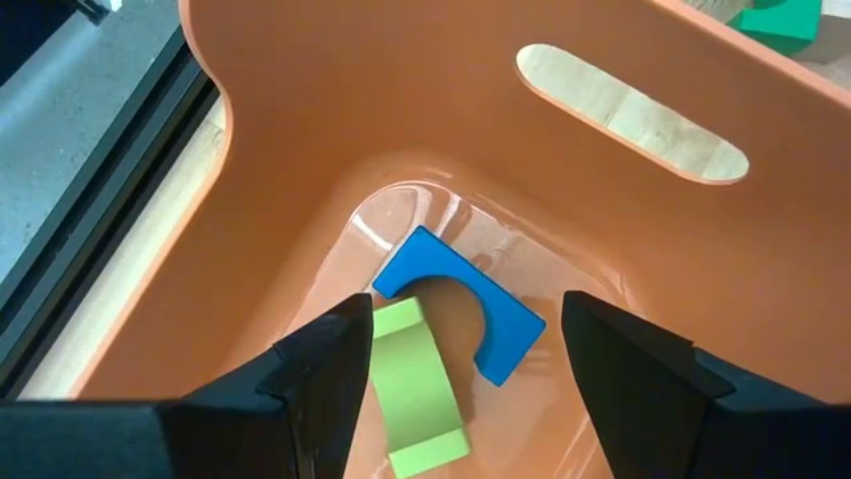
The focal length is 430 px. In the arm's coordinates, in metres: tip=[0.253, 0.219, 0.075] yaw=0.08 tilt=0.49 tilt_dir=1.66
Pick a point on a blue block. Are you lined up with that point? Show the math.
Blue block: pixel (427, 258)
Where the gripper would land: (454, 313)
Offset right in the picture ≈ -0.010 m
Offset up in the picture ≈ 0.021 m
Picture right, in the arm's axes = (cos(yaw), sin(yaw)) = (cos(0.08), sin(0.08)) = (0.997, 0.080)
Picture up, in the arm's axes = (-sin(yaw), cos(yaw)) = (-0.080, 0.997)
Move = offset right × picture right + offset up × picture up = -0.010 × (0.997, 0.080) + 0.021 × (-0.080, 0.997) = (-0.012, 0.020) m
Goal = tip + move = (0.253, 0.219) + (-0.012, 0.020) = (0.241, 0.239) m
Length of the move = √((-0.012)² + 0.020²) = 0.023 m
Lined up (within 0.02 m)? 0.023 ≥ 0.02, so no
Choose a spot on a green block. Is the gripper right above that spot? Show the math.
Green block: pixel (423, 423)
Where the gripper would land: (454, 313)
Offset right in the picture ≈ -0.012 m
Offset up in the picture ≈ -0.039 m
Picture right, in the arm's axes = (cos(yaw), sin(yaw)) = (cos(0.08), sin(0.08)) = (0.997, 0.080)
Picture up, in the arm's axes = (-sin(yaw), cos(yaw)) = (-0.080, 0.997)
Move = offset right × picture right + offset up × picture up = -0.012 × (0.997, 0.080) + (-0.039) × (-0.080, 0.997) = (-0.009, -0.040) m
Goal = tip + move = (0.253, 0.219) + (-0.009, -0.040) = (0.244, 0.179) m
Length of the move = √((-0.009)² + (-0.040)²) = 0.041 m
Lined up (within 0.02 m)? 0.041 ≥ 0.02, so no
